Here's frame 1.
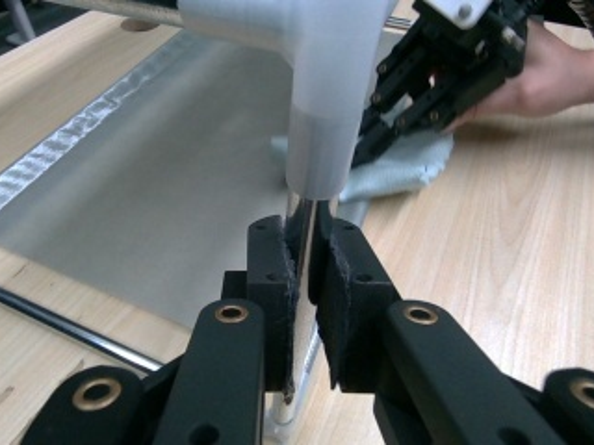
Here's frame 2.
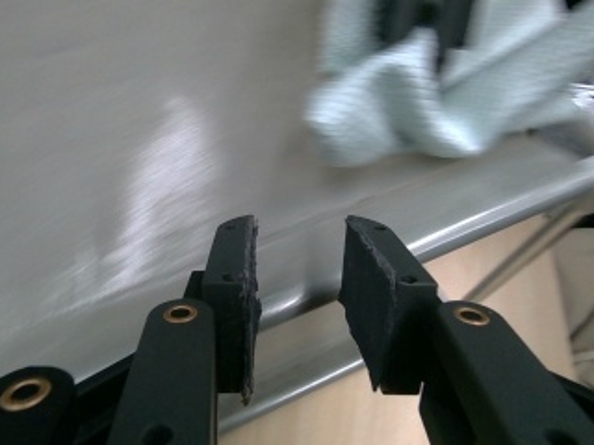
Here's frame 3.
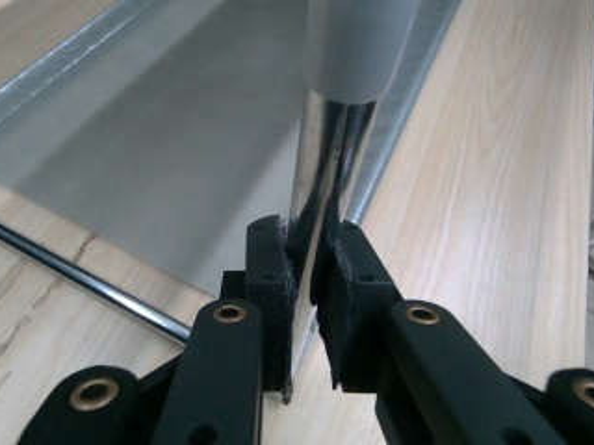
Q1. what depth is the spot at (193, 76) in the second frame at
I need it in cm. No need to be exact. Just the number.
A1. 22

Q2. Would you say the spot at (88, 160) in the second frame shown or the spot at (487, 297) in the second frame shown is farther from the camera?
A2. spot at (487, 297) in the second frame shown

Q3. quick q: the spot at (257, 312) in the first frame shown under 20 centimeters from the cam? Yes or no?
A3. Yes

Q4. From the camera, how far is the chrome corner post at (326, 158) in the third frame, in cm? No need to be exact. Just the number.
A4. 7

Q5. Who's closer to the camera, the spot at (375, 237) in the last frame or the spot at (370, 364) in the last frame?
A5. spot at (370, 364) in the last frame

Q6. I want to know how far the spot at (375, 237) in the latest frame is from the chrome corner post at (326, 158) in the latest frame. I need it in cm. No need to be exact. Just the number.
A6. 18

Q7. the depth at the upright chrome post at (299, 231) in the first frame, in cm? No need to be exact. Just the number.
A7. 9

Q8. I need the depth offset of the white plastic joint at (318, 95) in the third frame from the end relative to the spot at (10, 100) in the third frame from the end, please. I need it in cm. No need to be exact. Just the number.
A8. -30

